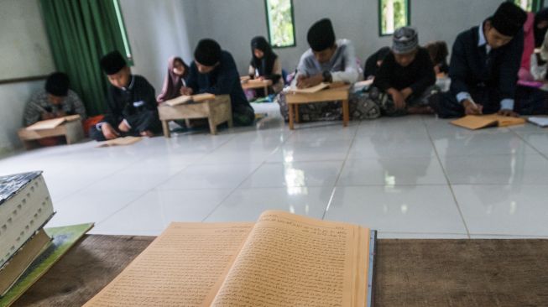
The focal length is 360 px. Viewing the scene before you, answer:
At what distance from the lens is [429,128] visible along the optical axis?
274 centimetres

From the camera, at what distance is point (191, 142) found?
3170mm

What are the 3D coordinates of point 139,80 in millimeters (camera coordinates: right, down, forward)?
(-1401, -757, 3744)

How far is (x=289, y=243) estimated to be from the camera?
497mm

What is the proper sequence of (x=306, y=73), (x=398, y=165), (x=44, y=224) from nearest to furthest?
(x=44, y=224)
(x=398, y=165)
(x=306, y=73)

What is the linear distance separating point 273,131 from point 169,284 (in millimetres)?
2819

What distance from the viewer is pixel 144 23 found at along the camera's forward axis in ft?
17.3

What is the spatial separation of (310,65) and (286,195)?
227cm

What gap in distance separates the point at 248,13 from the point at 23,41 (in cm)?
455

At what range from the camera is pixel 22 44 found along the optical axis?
3.77 m

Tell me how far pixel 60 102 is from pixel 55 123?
0.55 meters

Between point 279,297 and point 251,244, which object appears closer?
point 279,297

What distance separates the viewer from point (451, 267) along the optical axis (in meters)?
0.45

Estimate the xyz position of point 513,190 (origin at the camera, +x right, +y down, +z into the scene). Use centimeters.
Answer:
(94, 15, 141)

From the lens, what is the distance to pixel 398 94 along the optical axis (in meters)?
3.30

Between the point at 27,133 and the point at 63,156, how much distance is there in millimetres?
798

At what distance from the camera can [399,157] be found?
2.04 meters

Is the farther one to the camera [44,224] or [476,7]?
[476,7]

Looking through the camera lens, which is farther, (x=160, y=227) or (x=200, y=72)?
(x=200, y=72)

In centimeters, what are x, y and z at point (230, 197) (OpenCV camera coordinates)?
(-20, 20, 167)

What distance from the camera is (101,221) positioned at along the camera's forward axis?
155 cm

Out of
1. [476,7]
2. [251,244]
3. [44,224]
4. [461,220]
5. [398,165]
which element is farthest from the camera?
[476,7]

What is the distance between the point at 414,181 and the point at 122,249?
4.44 feet
